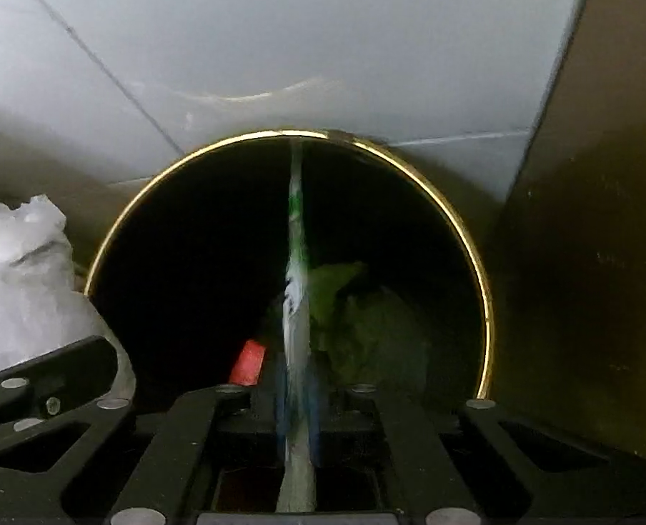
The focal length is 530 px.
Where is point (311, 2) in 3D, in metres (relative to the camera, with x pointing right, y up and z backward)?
(-0.004, 0.105, -0.200)

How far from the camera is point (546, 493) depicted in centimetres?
6.1

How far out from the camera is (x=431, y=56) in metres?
0.24

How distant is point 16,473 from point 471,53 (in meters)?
0.25

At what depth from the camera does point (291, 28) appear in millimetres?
216

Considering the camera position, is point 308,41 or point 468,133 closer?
point 308,41

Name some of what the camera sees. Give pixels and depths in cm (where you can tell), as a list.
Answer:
- flat green-and-white snack wrapper (296, 300)
- dark round bin (471, 258): 24.0 cm

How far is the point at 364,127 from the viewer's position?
0.30 m

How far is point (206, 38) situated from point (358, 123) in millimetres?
109

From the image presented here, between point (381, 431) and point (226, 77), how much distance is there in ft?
0.68

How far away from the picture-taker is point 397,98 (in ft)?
0.90

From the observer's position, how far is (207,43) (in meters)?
0.22

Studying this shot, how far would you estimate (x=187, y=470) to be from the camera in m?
0.07

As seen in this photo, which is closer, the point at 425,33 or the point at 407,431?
the point at 407,431

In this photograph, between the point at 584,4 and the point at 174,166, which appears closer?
the point at 584,4

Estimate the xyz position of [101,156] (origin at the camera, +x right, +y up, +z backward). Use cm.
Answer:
(-13.8, 6.6, -31.1)

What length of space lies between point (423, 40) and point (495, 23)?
0.112ft

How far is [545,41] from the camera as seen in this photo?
0.735 feet
